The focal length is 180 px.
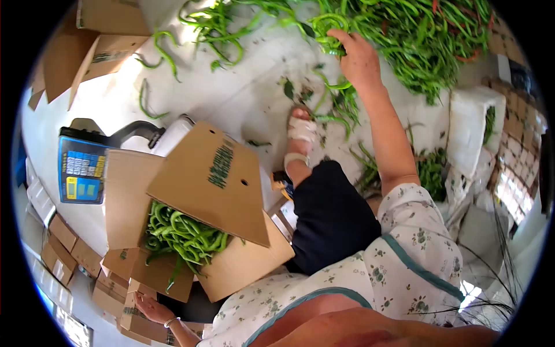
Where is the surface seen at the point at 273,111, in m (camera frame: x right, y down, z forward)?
(-0.032, -0.197, 0.522)

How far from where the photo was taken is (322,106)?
0.532 m

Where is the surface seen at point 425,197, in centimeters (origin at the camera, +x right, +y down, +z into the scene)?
(20.5, 3.2, 19.5)

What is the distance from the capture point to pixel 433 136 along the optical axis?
65.3cm

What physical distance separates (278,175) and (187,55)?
0.506 m

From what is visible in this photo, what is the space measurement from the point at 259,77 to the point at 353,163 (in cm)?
47.1

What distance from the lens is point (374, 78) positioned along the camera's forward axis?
0.755 feet

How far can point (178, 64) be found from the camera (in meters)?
0.380

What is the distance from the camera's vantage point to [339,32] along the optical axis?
0.711ft

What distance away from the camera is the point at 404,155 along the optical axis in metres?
0.265

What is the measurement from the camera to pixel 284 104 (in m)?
0.513

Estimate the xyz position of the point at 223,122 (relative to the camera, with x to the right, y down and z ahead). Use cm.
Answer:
(-18.4, -16.2, 50.5)

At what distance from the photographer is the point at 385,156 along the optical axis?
0.938ft

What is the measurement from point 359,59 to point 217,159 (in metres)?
0.309

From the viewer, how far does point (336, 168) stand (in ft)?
1.038

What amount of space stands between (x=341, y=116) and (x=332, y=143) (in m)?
0.107

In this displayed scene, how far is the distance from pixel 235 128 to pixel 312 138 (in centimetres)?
24.1

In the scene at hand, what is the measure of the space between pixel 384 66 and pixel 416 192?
51.8 centimetres
